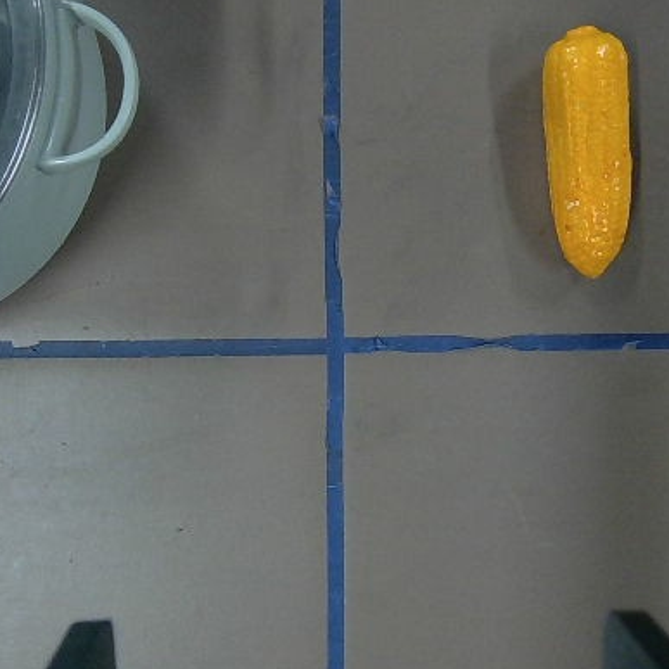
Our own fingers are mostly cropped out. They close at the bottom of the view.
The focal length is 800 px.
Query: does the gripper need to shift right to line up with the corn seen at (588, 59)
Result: yep
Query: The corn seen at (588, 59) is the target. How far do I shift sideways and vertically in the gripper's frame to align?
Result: You'd move 0.146 meters right and 0.186 meters up.
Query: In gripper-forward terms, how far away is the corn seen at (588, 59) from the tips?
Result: Around 0.288 meters forward.
